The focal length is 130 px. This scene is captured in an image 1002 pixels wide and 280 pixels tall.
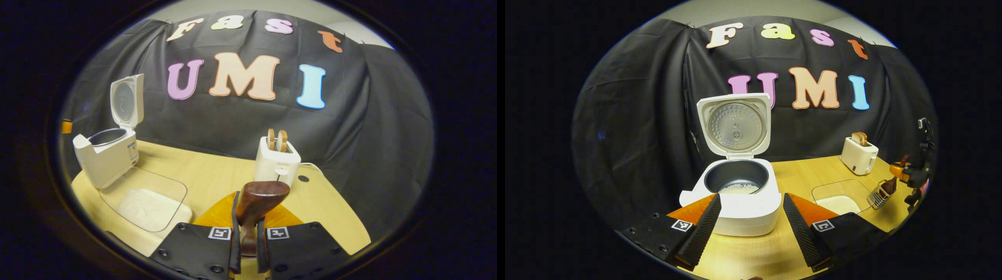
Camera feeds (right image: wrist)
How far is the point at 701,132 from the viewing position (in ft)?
2.356

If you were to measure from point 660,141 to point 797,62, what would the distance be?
90.0 cm

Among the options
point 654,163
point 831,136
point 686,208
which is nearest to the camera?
point 686,208

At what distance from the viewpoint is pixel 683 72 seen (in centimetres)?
56.4

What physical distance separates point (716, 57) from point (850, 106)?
0.950 meters

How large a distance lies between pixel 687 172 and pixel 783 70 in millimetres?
899

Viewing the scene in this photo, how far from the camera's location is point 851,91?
55.6 centimetres

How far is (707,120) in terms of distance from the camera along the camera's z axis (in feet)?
1.197

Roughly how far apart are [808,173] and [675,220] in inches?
23.31

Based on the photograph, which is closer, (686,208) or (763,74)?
(686,208)

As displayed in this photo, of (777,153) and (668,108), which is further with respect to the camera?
(777,153)

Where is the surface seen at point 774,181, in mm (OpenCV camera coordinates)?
(55, 116, 307)

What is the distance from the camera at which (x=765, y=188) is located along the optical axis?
0.288 meters

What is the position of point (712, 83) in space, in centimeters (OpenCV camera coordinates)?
(-24.6, -41.1, 64.6)

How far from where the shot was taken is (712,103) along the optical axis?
1.096 feet

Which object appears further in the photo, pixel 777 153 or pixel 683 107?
pixel 777 153

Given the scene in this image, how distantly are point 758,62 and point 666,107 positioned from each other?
23.06 inches

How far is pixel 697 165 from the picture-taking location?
0.753 metres

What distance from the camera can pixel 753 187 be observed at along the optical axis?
1.382ft

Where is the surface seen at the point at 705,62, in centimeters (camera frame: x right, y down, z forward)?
(-31.2, -59.0, 59.6)

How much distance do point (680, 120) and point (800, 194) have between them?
727mm

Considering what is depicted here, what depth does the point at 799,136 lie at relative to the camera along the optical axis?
0.735 metres

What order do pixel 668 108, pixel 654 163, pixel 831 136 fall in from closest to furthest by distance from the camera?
pixel 654 163 → pixel 668 108 → pixel 831 136
